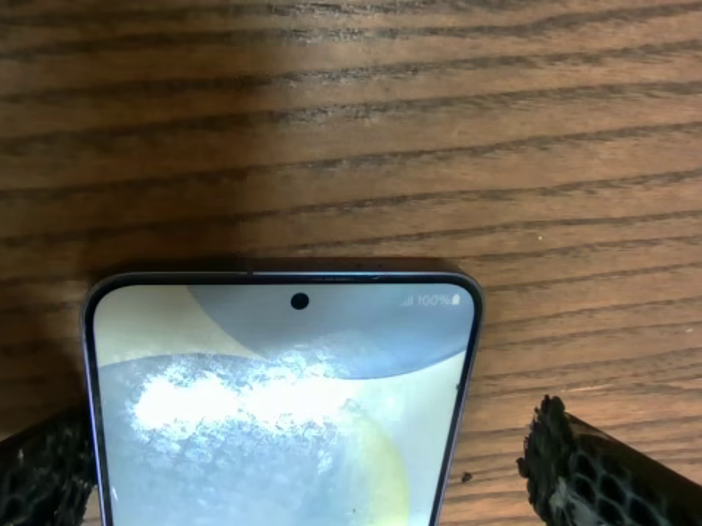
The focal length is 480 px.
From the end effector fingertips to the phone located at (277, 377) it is 0.6 in.
